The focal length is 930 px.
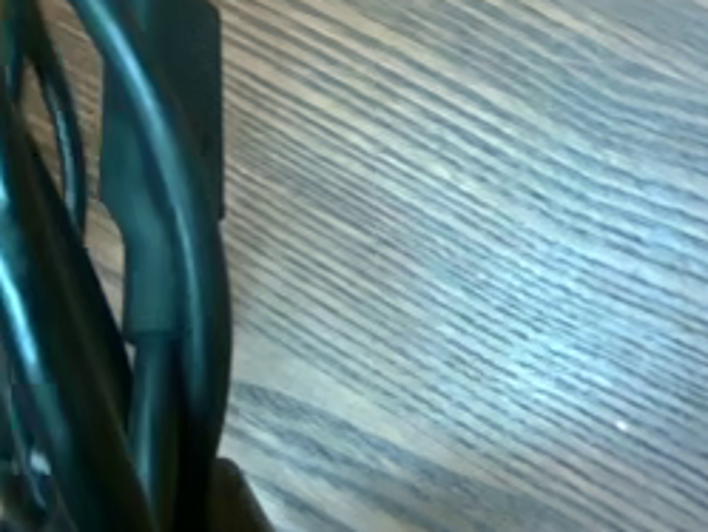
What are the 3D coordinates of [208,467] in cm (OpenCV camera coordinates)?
(-1.4, 1.9, 8.8)

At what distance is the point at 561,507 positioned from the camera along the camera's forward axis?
196 millimetres

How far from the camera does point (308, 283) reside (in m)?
0.21

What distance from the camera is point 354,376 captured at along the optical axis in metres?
0.20

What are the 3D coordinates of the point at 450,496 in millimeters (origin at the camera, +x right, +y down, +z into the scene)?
(18, 46, 199)

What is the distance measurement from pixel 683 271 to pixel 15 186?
16.2 cm

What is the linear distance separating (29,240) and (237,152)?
0.504 ft

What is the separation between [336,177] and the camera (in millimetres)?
212

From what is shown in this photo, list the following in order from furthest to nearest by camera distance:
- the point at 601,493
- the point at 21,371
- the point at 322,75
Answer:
1. the point at 322,75
2. the point at 601,493
3. the point at 21,371

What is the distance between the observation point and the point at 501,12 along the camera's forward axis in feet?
0.70

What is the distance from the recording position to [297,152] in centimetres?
21.5

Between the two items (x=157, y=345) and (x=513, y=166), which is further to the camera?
(x=513, y=166)

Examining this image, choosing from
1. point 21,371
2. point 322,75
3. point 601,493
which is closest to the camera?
point 21,371

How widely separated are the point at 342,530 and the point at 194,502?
123 millimetres

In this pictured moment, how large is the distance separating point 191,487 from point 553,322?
0.425 ft

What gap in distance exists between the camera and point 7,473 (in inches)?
8.32

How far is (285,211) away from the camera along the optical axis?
0.21 m

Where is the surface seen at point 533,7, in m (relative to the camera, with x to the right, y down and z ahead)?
(0.039, -0.058, 0.212)

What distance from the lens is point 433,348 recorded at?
0.669ft

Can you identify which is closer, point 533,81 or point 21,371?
point 21,371

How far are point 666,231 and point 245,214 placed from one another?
89mm

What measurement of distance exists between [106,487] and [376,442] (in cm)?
13.7
